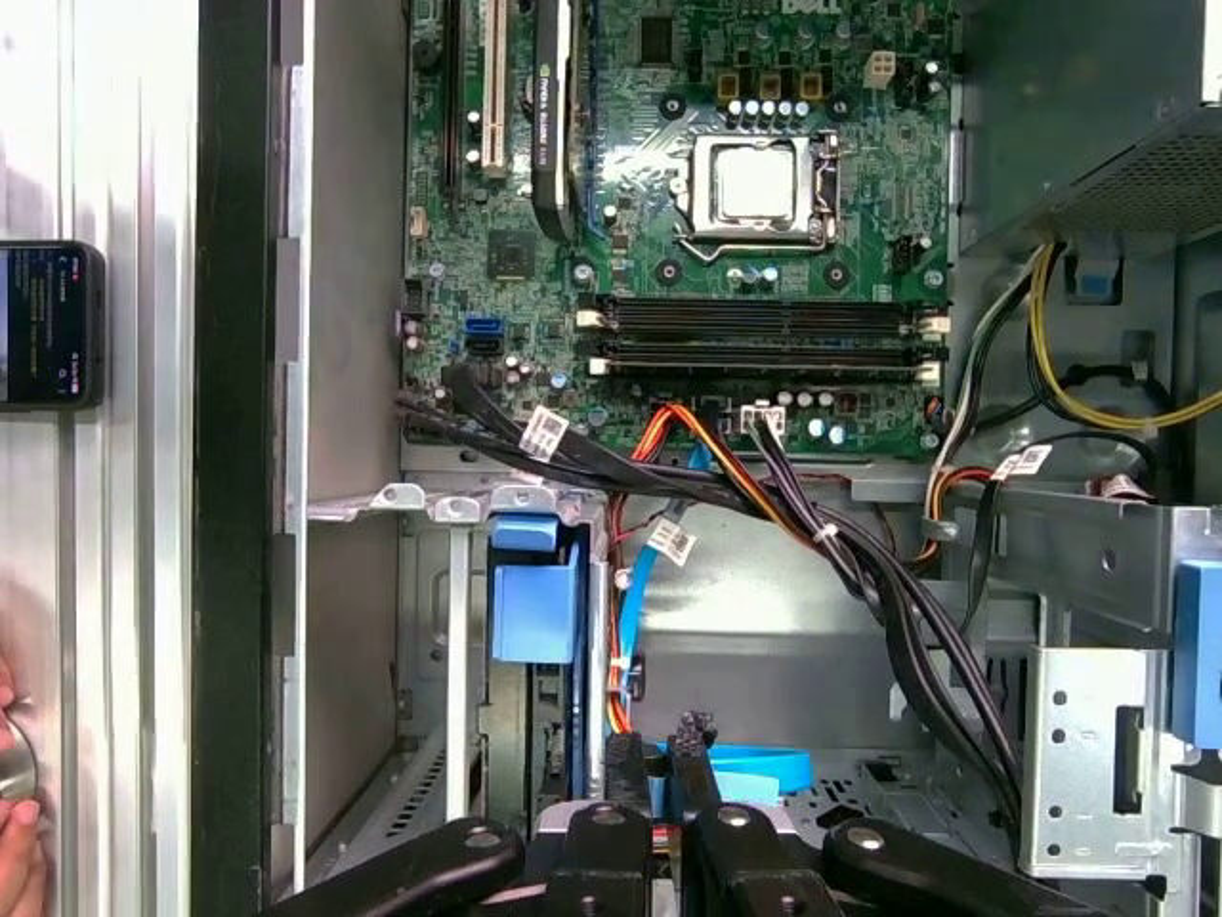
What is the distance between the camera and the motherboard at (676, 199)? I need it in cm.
34.1 cm
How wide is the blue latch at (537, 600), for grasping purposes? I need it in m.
0.023 m
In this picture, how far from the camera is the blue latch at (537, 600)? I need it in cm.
20.4 cm
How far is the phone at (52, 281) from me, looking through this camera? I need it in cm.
35.4 cm
